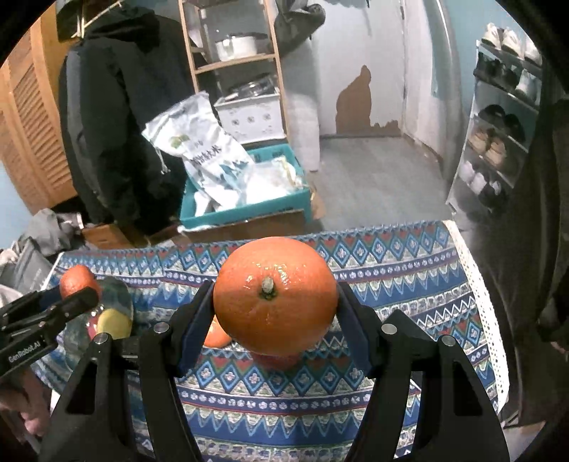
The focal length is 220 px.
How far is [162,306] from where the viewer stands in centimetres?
33.1

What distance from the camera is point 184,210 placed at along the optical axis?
0.573 meters

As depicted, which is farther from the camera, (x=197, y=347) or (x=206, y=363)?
(x=206, y=363)

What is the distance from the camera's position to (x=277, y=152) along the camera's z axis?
719 millimetres

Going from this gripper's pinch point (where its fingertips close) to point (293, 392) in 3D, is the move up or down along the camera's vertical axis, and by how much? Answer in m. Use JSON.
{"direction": "down", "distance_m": 0.187}

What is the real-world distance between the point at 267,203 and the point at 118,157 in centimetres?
47.0

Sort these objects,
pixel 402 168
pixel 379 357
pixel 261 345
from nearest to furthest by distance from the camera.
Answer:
pixel 379 357 → pixel 261 345 → pixel 402 168

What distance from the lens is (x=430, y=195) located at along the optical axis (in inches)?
38.64

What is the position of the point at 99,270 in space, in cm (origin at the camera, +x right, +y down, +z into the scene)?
(-46.3, 10.8, 43.4)

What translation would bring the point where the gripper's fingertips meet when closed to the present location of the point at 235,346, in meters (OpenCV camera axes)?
(-0.062, 0.141, 0.169)

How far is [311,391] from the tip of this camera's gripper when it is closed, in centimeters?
22.0

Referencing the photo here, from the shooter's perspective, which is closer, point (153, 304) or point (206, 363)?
point (206, 363)

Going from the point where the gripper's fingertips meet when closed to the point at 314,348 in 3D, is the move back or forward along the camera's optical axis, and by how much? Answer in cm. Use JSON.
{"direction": "forward", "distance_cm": 15.8}

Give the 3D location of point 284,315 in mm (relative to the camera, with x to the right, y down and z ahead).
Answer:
(4, 35, 85)

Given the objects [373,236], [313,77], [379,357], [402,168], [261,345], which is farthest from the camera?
[402,168]

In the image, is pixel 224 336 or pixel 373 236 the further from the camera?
pixel 373 236

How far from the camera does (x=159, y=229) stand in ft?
2.912

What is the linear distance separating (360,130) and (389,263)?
1.487 m

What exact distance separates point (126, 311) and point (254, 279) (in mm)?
356

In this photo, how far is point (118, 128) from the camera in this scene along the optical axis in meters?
0.462

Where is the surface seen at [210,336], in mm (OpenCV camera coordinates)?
(-89, 146, 269)

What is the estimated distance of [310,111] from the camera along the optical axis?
3.168 feet

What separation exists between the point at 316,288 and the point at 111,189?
2.306 feet

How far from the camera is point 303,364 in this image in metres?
0.272

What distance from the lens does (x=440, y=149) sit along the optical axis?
1.141 metres

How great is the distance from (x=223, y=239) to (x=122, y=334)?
37.8cm

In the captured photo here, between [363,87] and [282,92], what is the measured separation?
1039mm
